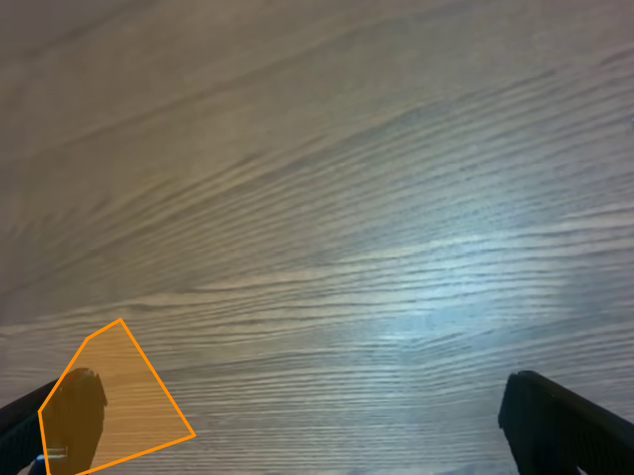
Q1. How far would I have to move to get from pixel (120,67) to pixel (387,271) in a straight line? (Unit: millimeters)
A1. 411 mm

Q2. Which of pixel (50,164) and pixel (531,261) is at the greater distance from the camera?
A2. Pixel (50,164)

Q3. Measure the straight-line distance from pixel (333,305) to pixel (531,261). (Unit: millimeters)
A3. 155 mm

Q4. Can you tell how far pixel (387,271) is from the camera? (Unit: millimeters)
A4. 352 mm

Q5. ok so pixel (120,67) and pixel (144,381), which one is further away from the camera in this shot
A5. Pixel (120,67)

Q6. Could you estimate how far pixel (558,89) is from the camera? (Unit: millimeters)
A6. 340 mm

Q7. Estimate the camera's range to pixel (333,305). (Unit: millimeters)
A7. 360 mm

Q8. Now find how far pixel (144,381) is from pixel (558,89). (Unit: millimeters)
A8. 441 mm

